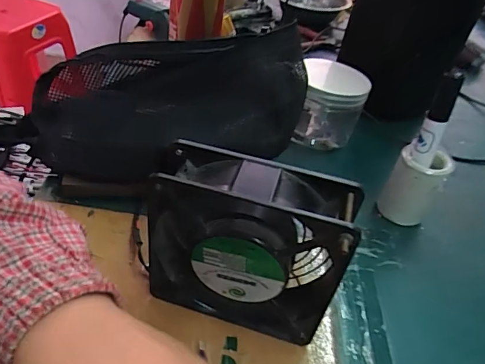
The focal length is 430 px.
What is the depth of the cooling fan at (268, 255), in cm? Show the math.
Edges: (147, 193), (357, 246)
Physical size ≈ 14.2 cm
Size in pixels = √((357 − 147)² + (246 − 193)²) = 217 px
Depth = focal length × physical size / size in pixels = 430 × 14.2 / 217 = 28.1 cm
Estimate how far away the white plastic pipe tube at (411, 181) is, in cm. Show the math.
Edges: (440, 150), (402, 226)
Physical size ≈ 7.6 cm
Size in pixels = √((440 − 402)² + (226 − 150)²) = 85 px
Depth = focal length × physical size / size in pixels = 430 × 7.6 / 85 = 38.4 cm
